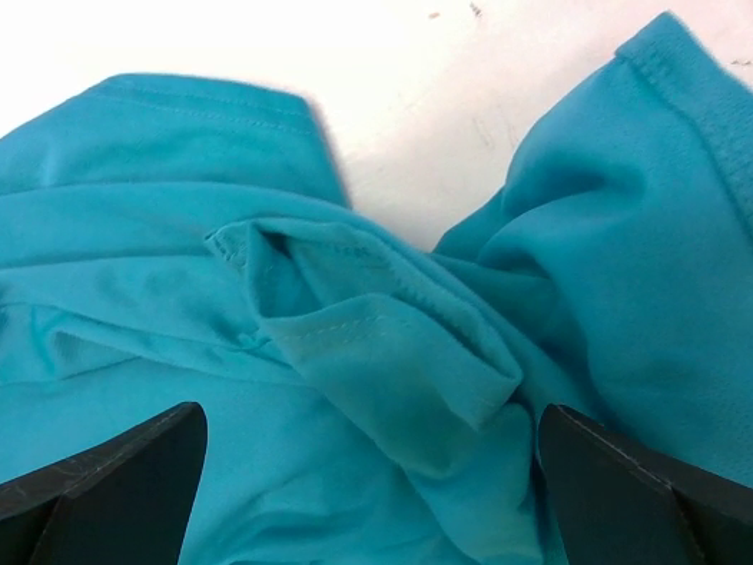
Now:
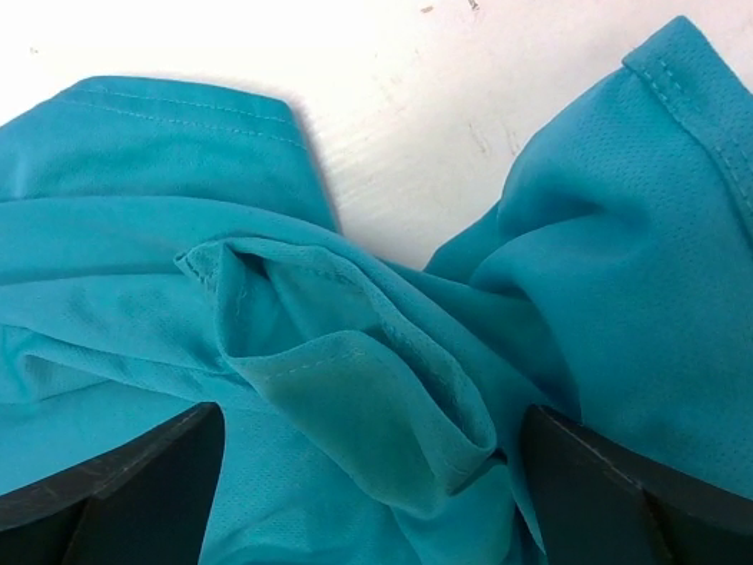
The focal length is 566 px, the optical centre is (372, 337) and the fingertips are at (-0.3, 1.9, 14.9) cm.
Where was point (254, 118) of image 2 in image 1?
[274, 112]
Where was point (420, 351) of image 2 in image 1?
[440, 308]
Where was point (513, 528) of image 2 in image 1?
[529, 476]
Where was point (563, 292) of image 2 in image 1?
[570, 255]
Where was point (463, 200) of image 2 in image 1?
[468, 189]
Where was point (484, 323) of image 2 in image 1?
[495, 293]
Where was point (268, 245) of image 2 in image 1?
[293, 223]
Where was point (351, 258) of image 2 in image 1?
[372, 230]
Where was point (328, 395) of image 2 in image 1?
[350, 357]
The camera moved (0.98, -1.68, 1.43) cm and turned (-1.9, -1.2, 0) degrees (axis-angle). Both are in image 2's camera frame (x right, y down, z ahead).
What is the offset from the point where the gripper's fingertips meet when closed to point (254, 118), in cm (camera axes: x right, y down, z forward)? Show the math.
In image 1: (274, 112)
Lens distortion: small
Corrected for the turn = (274, 112) rotated by (1.9, 1.2, 0) degrees = (285, 91)
Disparity in x = 285 − 254 = 31 px
Pixels from centre = 285 − 372 = -87 px
Depth = (focal length × move right − pixels from centre × move ahead) / disparity = (566 × 0.98 − (-87) × 1.43) / 31 = (554.68 − (-124.41)) / 31 = 679.09 / 31 = 21.9 cm
Right of the camera = (x − centre x) × depth / focal length = (254 − 372) × 21.9 / 566 = -4.6 cm
Down from the camera = (y − centre y) × depth / focal length = (118 − 337) × 21.9 / 566 = -8.5 cm
Offset = (right, down, depth) − fingertips = (-4.6, -8.5, 21.9) − (-0.3, 1.9, 14.9) = (-4.3, -10.4, 7.0) cm
Would closing now pinch that exact spot? no
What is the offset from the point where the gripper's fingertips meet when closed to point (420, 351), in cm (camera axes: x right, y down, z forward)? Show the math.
In image 1: (440, 308)
Lens distortion: small
Corrected for the turn = (440, 308) rotated by (1.9, 1.2, 0) degrees = (452, 289)
Disparity in y = 289 − 351 = -62 px
Pixels from centre = 289 − 337 = -48 px
Depth = (focal length × move down − pixels from centre × move ahead) / disparity = (566 × (-1.68) − (-48) × 1.43) / (-62) = (-950.88 − (-68.64)) / (-62) = -882.24 / (-62) = 14.2 cm
Right of the camera = (x − centre x) × depth / focal length = (420 − 372) × 14.2 / 566 = 1.2 cm
Down from the camera = (y − centre y) × depth / focal length = (351 − 337) × 14.2 / 566 = 0.4 cm
Offset = (right, down, depth) − fingertips = (1.2, 0.4, 14.2) − (-0.3, 1.9, 14.9) = (1.5, -1.5, -0.7) cm
Would closing now pinch that exact spot? maybe
